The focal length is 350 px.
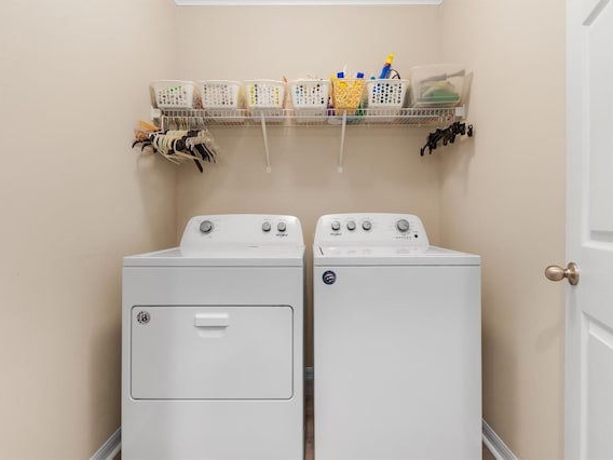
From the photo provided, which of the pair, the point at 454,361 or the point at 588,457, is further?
the point at 454,361

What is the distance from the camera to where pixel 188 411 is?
4.28 feet

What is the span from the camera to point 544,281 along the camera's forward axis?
117 cm

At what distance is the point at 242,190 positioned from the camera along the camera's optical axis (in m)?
2.19

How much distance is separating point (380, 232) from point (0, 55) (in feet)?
5.23

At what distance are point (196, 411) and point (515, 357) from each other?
1.23 metres

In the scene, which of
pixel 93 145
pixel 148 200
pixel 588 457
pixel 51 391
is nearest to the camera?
pixel 588 457

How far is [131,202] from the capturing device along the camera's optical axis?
5.53 feet

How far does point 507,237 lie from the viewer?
140cm

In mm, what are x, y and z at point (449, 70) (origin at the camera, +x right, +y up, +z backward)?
(722, 804, -1748)

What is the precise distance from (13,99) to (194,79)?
1.28 metres

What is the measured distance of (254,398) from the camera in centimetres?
130

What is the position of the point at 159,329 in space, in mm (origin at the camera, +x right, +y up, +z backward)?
(-543, -368, -1301)

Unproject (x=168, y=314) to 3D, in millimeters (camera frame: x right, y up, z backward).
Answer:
(-508, -313, -1304)

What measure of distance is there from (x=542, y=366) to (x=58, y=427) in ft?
5.48

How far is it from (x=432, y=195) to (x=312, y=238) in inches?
31.3

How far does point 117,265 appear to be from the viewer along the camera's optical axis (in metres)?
1.58

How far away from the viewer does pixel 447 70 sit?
1.75m

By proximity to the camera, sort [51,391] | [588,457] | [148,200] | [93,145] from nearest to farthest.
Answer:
[588,457] < [51,391] < [93,145] < [148,200]

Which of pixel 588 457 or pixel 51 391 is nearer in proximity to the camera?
pixel 588 457

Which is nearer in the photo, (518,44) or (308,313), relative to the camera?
(518,44)

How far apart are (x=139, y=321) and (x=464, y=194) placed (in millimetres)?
1617

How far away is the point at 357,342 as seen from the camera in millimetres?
1302
